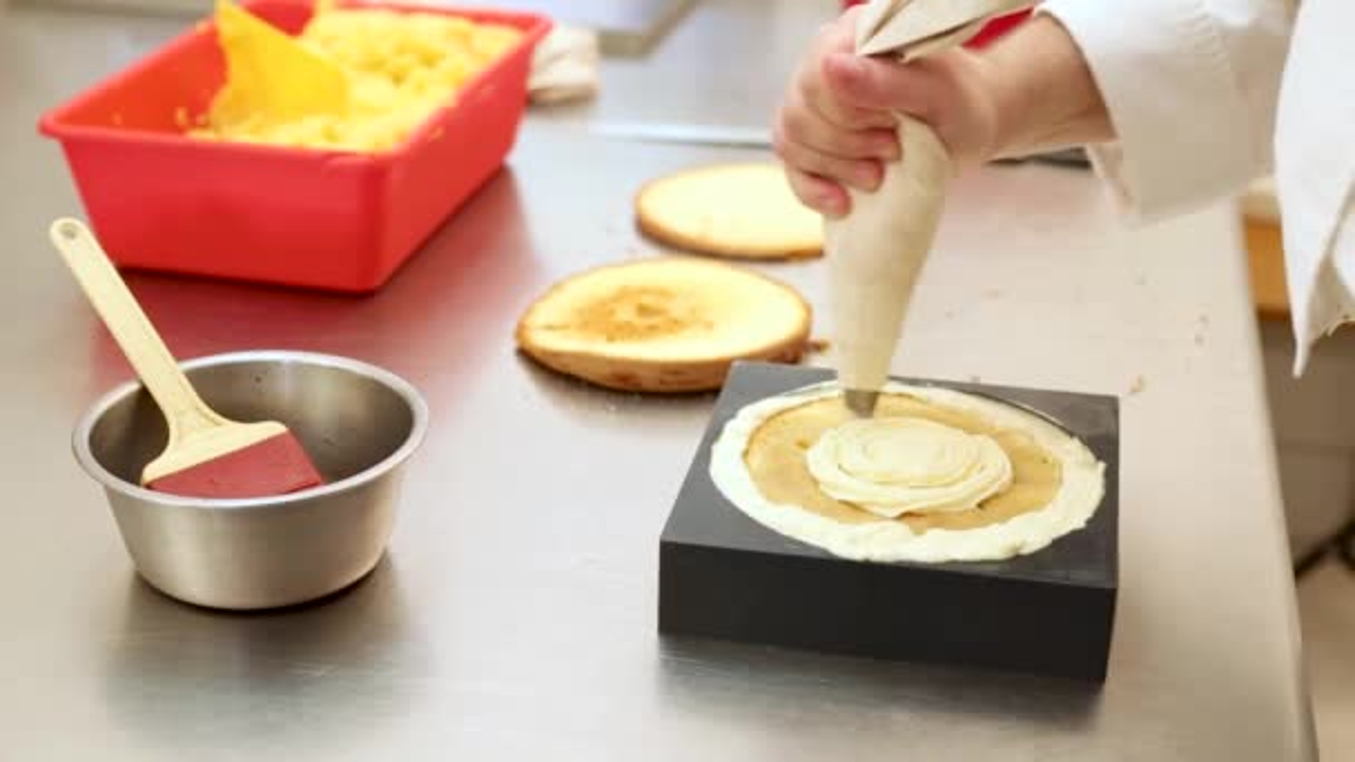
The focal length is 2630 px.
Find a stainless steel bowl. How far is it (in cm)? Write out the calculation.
Location: (261, 526)
Endpoints: (114, 513), (422, 437)
Apparent size = √((422 - 114)² + (513 - 437)²) = 317 px
Real size ≈ 14.5 cm
Distance = focal length × real size / apparent size = 2630 × 14.5 / 317 = 120.3 cm
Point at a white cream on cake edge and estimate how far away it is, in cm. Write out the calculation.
Location: (899, 533)
Endpoints: (712, 475), (1099, 497)
Apparent size = √((1099 - 712)² + (497 - 475)²) = 388 px
Real size ≈ 17.4 cm
Distance = focal length × real size / apparent size = 2630 × 17.4 / 388 = 117.9 cm
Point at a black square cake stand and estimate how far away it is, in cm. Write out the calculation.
Location: (892, 596)
Endpoints: (660, 551), (1115, 578)
Apparent size = √((1115 - 660)² + (578 - 551)²) = 456 px
Real size ≈ 20.1 cm
Distance = focal length × real size / apparent size = 2630 × 20.1 / 456 = 115.9 cm
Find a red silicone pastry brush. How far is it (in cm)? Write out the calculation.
Location: (186, 413)
Endpoints: (52, 226), (261, 495)
Apparent size = √((261 - 52)² + (495 - 226)²) = 341 px
Real size ≈ 16.0 cm
Distance = focal length × real size / apparent size = 2630 × 16.0 / 341 = 123.4 cm
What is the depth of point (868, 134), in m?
1.245
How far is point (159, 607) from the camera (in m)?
1.212
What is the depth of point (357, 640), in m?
1.192
